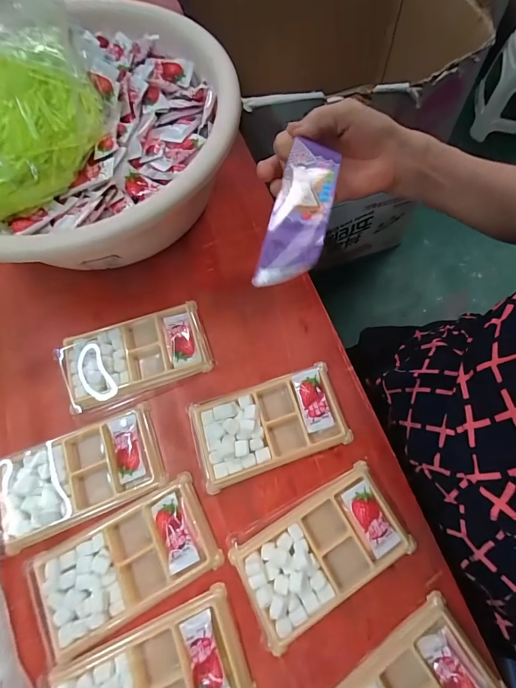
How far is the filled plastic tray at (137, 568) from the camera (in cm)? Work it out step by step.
Endpoints: (38, 617), (207, 522)
Actual span ≈ 16.0 cm
Span in pixels = √((207 − 38)² + (617 − 522)²) = 194 px
Focal length ≈ 350 px
Depth = focal length × actual span ÷ span in pixels = 350 × 16.0 ÷ 194 = 28.9 cm
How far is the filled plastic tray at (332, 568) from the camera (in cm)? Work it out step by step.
Endpoints: (250, 603), (393, 510)
Actual span ≈ 14.1 cm
Span in pixels = √((393 − 250)² + (603 − 510)²) = 171 px
Depth = focal length × actual span ÷ span in pixels = 350 × 14.1 ÷ 171 = 28.9 cm
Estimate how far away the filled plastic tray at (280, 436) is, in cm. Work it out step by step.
Endpoints: (198, 454), (338, 401)
Actual span ≈ 13.9 cm
Span in pixels = √((338 − 198)² + (454 − 401)²) = 150 px
Depth = focal length × actual span ÷ span in pixels = 350 × 13.9 ÷ 150 = 32.4 cm
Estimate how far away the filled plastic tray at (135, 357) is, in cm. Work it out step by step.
Endpoints: (63, 378), (205, 336)
Actual span ≈ 14.9 cm
Span in pixels = √((205 − 63)² + (378 − 336)²) = 148 px
Depth = focal length × actual span ÷ span in pixels = 350 × 14.9 ÷ 148 = 35.2 cm
